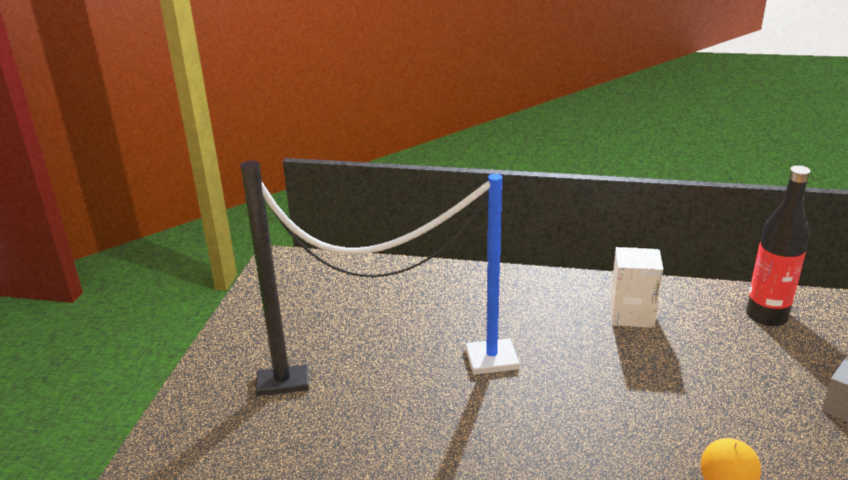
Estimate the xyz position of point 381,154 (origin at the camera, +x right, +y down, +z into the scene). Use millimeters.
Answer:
(-220, -442, 4201)

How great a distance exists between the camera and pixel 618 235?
1865 mm

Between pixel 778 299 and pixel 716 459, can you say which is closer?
pixel 716 459

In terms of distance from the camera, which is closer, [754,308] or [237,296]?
[754,308]

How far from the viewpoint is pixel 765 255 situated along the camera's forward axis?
4.739ft

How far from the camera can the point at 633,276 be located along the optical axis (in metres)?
1.452

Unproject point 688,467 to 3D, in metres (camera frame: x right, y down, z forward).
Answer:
(0.394, 0.338, 1.208)

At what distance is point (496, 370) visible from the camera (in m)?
1.404

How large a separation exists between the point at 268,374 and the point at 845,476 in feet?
2.999

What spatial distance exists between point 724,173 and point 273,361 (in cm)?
313.8

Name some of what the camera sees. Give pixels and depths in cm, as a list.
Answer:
- bottle (780,255): 142.3 cm

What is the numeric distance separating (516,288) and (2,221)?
2.215 meters

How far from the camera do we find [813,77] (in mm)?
5038

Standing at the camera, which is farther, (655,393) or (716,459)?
(655,393)

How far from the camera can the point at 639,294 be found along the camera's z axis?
1.469m

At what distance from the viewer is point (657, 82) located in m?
5.039

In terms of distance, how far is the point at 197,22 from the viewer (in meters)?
3.330

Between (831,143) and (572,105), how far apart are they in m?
1.386
